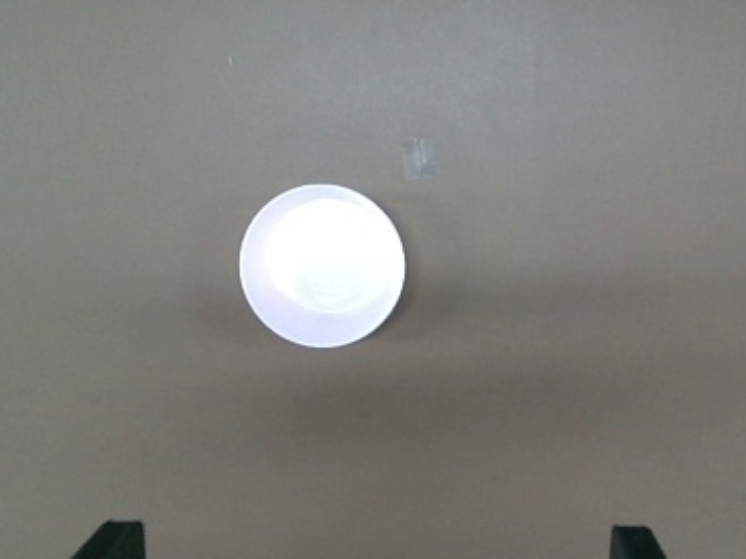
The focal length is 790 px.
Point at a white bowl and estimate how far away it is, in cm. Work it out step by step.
Pixel: (324, 263)
Edges: (240, 266), (403, 266)
Apparent span = 403 - 240 = 163 px
Actual span ≈ 12.1 cm
Depth = focal length · actual span / apparent span = 790 · 12.1 / 163 = 58.6 cm
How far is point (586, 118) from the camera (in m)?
0.599
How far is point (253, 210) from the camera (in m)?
0.606
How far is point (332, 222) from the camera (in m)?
0.599
